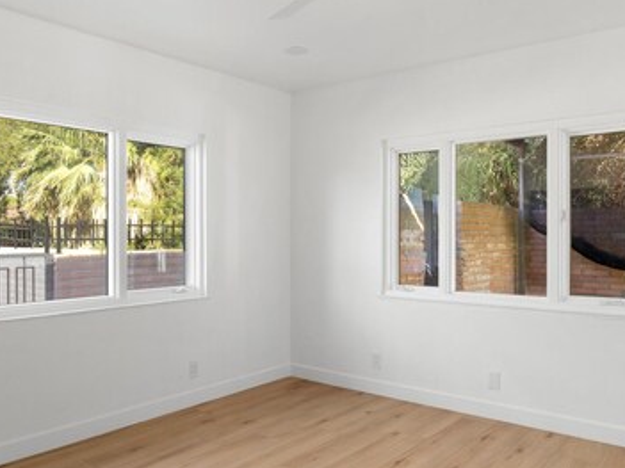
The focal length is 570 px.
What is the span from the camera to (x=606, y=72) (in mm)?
3875

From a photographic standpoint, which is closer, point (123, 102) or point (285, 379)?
point (123, 102)

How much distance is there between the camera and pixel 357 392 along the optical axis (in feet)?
16.4

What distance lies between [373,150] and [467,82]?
962mm

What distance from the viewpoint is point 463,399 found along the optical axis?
4.44m

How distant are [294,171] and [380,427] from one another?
252 centimetres

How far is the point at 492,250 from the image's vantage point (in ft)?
14.7

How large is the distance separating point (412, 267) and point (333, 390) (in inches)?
50.4

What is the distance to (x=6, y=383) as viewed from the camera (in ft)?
11.2

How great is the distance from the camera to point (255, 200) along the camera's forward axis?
204 inches

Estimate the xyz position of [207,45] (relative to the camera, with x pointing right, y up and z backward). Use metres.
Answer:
(-0.76, 1.37, -4.10)

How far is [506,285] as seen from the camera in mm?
4386

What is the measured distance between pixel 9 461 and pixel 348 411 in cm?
235

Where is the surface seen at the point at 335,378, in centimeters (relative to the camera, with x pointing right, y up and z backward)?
(20, -130, -520)

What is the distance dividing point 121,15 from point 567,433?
13.2 ft

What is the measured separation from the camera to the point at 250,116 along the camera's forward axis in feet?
16.8

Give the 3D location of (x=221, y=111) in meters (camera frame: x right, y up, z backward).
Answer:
(-0.78, 1.05, -4.84)

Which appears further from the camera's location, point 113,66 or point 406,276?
point 406,276

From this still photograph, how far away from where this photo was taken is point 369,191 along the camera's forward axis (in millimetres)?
5012

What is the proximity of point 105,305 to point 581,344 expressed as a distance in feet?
10.8

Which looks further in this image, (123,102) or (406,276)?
(406,276)
